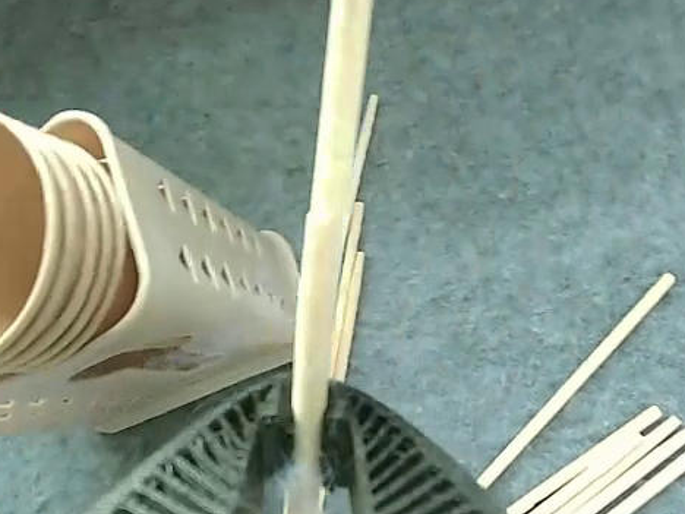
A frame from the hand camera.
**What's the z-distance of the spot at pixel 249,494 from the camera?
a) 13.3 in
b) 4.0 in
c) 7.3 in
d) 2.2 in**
b)

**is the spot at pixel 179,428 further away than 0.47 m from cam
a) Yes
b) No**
b)

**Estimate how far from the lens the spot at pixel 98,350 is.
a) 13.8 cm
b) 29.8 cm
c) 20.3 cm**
c)

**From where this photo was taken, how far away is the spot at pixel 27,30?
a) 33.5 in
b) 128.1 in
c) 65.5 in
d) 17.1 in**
d)

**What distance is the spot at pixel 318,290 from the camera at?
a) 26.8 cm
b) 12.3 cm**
b)

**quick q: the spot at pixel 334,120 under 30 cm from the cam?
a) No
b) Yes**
b)

